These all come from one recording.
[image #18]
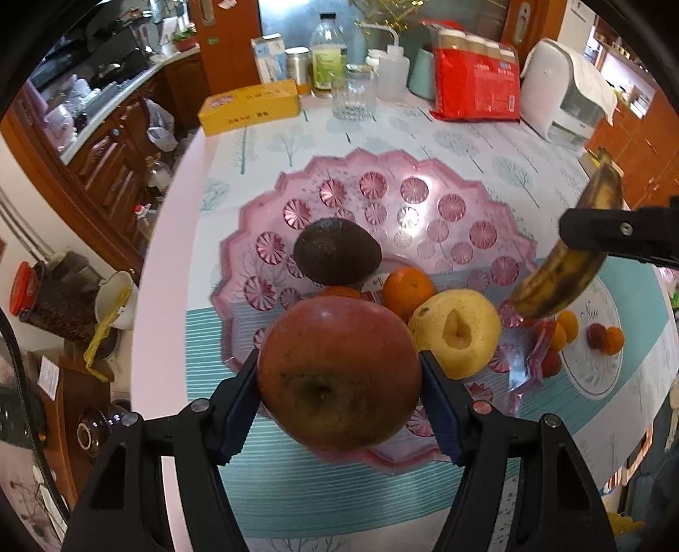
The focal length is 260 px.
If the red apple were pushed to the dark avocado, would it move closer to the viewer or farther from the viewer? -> farther
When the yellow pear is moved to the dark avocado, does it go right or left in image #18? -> left
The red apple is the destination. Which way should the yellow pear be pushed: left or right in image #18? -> left
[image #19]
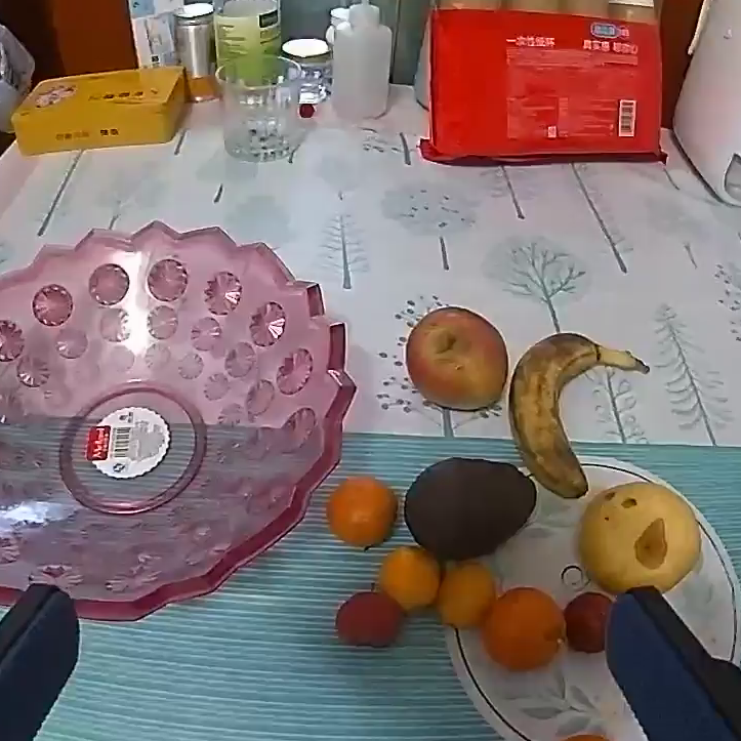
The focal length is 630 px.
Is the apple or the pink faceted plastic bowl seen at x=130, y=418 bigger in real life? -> the pink faceted plastic bowl
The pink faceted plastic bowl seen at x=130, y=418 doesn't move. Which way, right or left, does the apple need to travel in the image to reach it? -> left
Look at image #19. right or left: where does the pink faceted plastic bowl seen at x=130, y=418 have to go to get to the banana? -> right
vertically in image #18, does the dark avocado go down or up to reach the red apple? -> down
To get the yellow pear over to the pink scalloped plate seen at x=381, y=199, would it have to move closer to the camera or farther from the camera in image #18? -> farther
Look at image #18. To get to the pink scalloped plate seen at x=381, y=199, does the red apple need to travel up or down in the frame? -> up
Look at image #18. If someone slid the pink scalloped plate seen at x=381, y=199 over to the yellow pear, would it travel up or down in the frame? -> down
